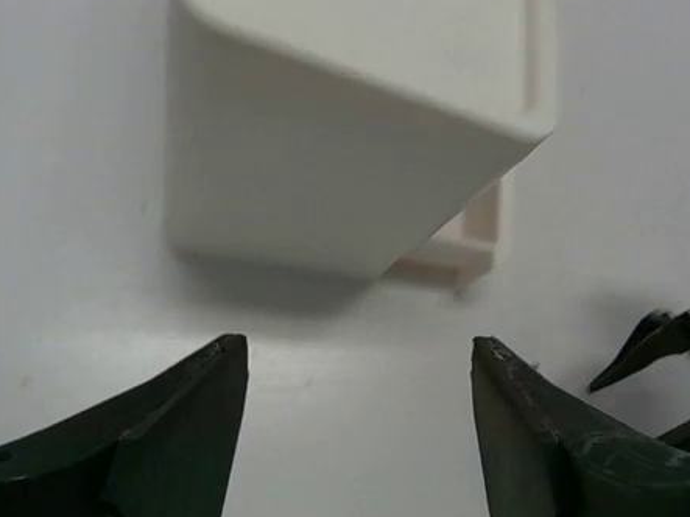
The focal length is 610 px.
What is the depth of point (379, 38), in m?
0.298
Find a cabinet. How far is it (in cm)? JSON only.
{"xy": [360, 72], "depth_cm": 26.1}
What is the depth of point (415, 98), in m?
0.275
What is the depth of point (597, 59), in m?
0.692
